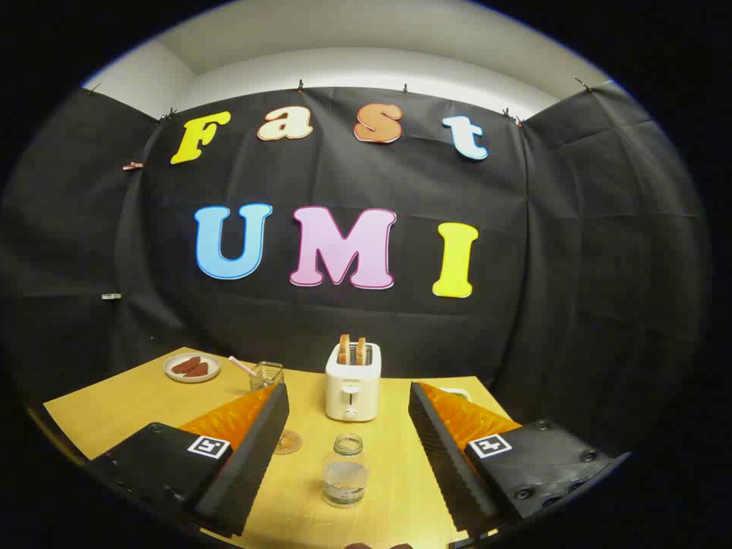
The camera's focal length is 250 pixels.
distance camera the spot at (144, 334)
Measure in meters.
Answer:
It's about 0.775 m away.
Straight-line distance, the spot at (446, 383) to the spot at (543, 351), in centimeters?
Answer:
41.9 cm or so.
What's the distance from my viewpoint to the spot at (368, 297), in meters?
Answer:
Estimated at 0.809 m.
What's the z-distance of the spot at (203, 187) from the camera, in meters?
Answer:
0.796 m.
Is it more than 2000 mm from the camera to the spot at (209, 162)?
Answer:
Nope.
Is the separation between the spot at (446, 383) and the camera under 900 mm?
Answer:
Yep.
